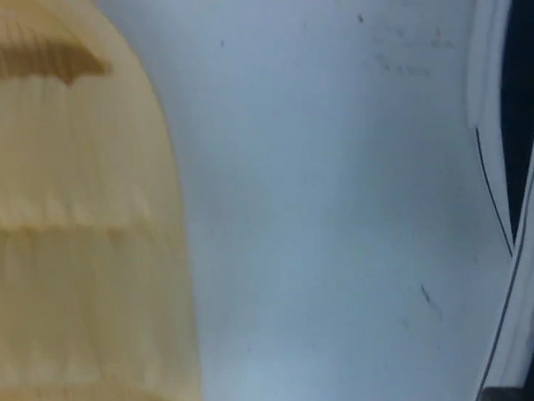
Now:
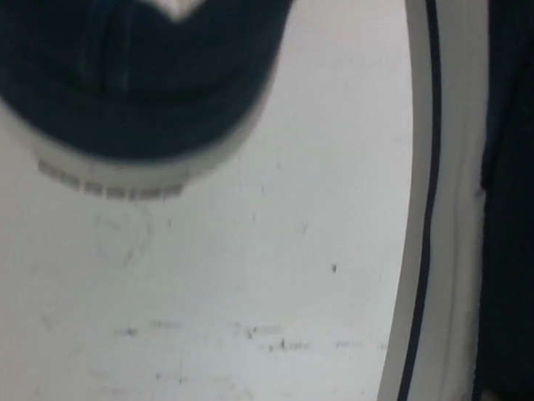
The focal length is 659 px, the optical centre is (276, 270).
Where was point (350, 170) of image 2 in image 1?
out of view
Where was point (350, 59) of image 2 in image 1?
out of view
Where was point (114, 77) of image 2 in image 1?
out of view
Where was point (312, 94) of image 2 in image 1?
out of view
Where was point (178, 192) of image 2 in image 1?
out of view
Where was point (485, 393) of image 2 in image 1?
on the gripper
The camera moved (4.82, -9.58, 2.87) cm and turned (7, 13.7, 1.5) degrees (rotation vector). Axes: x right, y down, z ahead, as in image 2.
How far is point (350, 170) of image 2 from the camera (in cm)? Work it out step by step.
Same point in image 1: out of view, so can't triangulate
Estimated depth ≈ 26.1 cm
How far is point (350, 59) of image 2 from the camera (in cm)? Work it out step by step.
Same point in image 1: out of view, so can't triangulate
Estimated depth ≈ 26.4 cm
